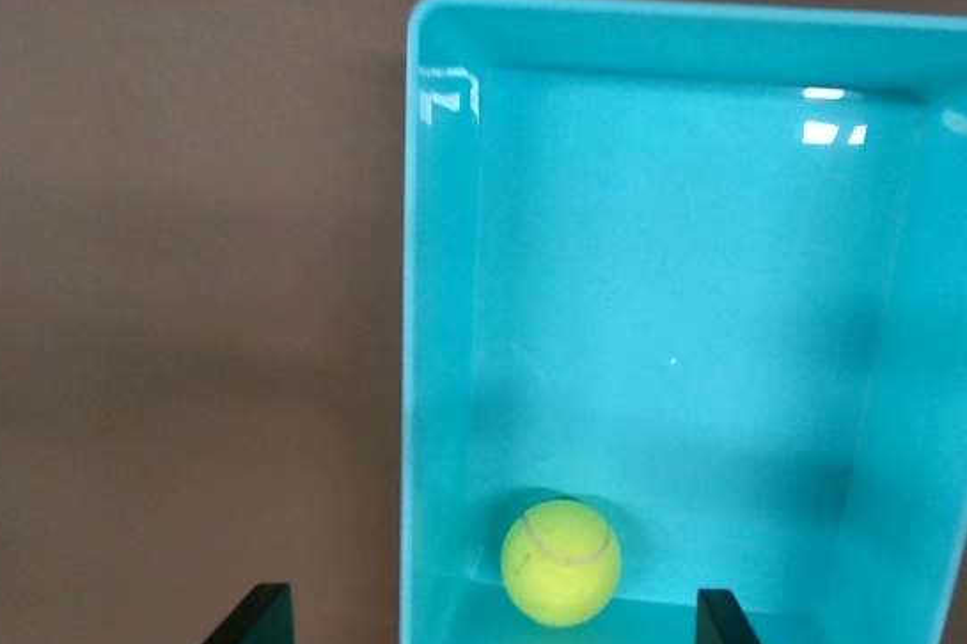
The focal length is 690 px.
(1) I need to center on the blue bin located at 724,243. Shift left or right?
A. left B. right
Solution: B
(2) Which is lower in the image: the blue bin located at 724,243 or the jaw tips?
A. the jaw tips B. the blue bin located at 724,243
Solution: A
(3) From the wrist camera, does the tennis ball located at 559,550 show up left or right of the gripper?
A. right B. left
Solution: A
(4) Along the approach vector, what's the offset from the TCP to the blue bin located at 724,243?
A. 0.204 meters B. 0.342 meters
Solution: A
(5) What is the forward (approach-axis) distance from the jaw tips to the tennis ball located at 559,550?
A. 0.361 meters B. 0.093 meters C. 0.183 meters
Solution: C
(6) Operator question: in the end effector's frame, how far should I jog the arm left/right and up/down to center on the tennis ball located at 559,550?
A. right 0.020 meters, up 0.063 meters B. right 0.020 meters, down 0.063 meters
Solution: B
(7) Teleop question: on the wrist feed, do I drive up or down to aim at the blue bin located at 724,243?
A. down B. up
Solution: B
